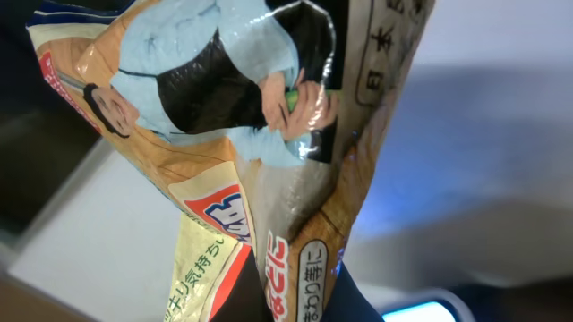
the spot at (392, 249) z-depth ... 29.6 cm
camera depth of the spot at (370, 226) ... 28.9 cm
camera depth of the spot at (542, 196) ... 23.4 cm
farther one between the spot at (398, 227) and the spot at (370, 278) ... the spot at (370, 278)
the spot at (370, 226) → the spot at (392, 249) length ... 3.7 cm
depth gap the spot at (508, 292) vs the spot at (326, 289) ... 22.2 cm
